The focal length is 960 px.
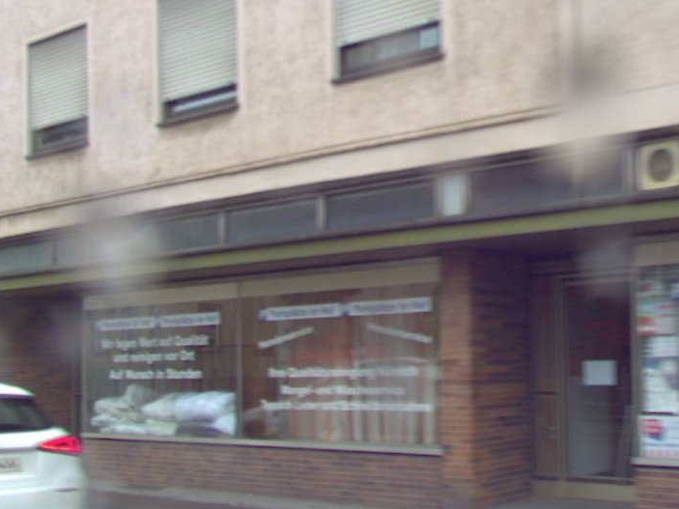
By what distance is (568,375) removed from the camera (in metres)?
8.56

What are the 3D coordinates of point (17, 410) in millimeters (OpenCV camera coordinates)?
(-2155, 1045, 6893)

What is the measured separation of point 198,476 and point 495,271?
172 inches

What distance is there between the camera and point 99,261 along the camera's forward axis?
1125 centimetres

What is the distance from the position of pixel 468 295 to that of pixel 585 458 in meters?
2.20

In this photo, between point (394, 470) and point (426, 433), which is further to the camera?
point (426, 433)

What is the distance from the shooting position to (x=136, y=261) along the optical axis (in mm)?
10731

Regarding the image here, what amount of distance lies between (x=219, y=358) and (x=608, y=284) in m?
6.03

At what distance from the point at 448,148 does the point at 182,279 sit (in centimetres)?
420

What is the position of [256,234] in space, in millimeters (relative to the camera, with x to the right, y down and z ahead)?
(-875, -208, 10718)

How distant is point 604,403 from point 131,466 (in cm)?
481

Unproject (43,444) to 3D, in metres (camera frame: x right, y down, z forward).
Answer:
(-1.97, 1.26, 6.80)

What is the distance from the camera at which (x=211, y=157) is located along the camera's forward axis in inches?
425

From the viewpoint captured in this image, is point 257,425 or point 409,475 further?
point 257,425

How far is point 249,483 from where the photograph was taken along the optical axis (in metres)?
10.3

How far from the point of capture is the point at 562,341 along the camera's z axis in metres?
9.33

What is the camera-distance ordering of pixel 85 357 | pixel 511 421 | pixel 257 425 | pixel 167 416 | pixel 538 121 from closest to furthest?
pixel 538 121 → pixel 511 421 → pixel 257 425 → pixel 167 416 → pixel 85 357

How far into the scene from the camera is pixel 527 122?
25.5ft

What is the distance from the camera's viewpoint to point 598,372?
961cm

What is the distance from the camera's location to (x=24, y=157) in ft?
44.2

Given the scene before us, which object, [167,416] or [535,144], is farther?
[167,416]

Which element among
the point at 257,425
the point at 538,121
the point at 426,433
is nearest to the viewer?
the point at 538,121

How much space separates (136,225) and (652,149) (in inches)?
253
